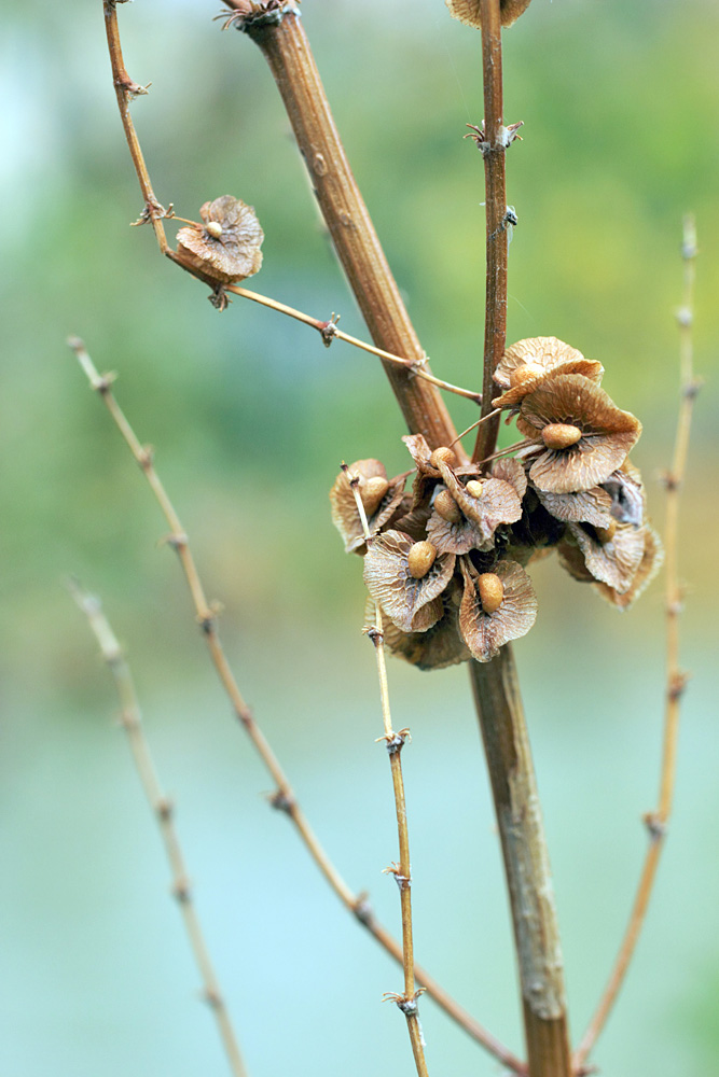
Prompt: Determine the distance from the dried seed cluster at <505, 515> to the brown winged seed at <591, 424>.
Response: 1.3 centimetres.

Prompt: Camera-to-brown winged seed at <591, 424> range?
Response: 14.4 centimetres.

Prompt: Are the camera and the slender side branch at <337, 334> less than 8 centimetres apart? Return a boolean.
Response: False

